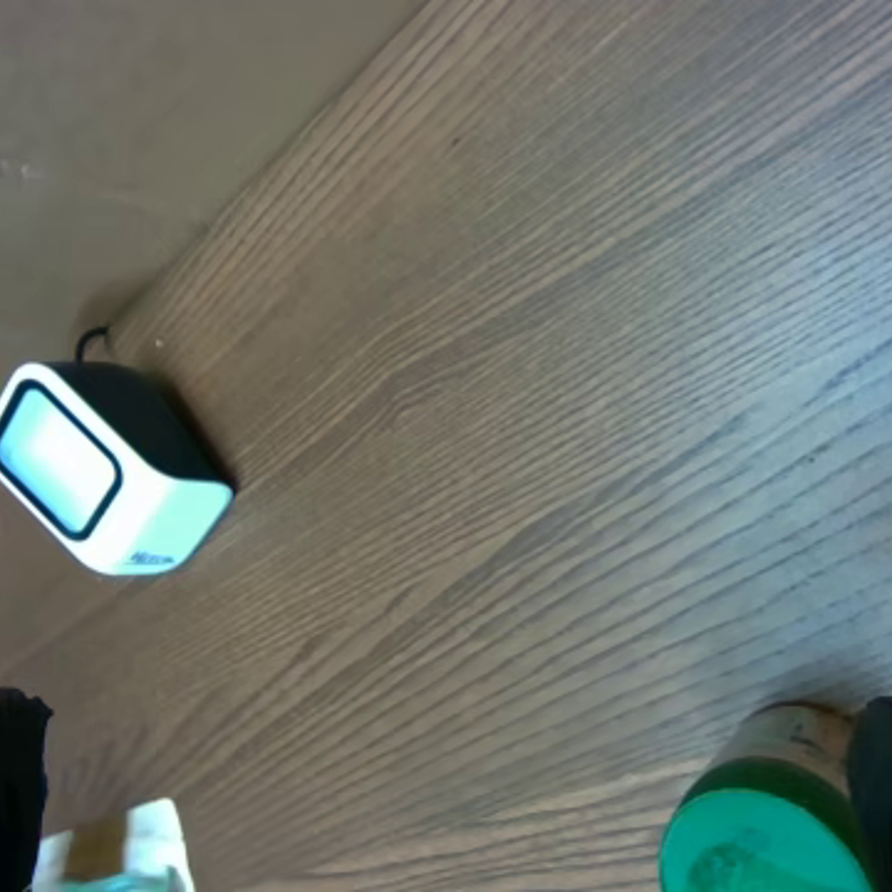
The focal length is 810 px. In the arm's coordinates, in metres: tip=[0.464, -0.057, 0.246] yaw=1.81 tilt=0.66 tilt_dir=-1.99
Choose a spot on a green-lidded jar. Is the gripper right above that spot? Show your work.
Green-lidded jar: pixel (761, 831)
Going straight down, the gripper lands at: (813, 513)
Error right in the image ≈ 0.000 m
Error up in the image ≈ -0.089 m
Image right, in the arm's axes = (cos(yaw), sin(yaw)) = (cos(1.81), sin(1.81)) = (-0.237, 0.972)
Image up, in the arm's axes = (-sin(yaw), cos(yaw)) = (-0.972, -0.237)
Move = error right · image right + error up · image up = 0.000 · (-0.237, 0.972) + (-0.089) · (-0.972, -0.237) = (0.087, 0.021) m
New position = tip + move = (0.464, -0.057) + (0.087, 0.021) = (0.551, -0.036) m
Length of the move = √(0.087² + 0.021²) = 0.089 m
Lined up (within 0.02 m)? 0.089 ≥ 0.02, so no
